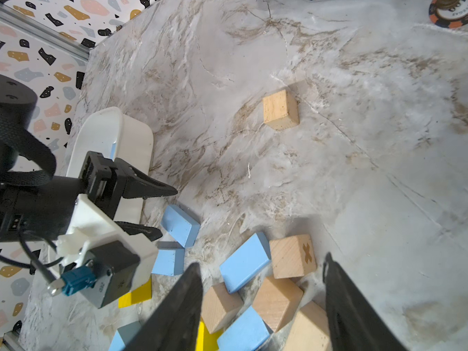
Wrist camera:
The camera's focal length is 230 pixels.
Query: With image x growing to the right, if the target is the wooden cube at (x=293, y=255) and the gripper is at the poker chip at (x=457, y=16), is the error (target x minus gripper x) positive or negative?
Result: negative
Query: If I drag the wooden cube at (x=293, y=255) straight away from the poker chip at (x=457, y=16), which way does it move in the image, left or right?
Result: left
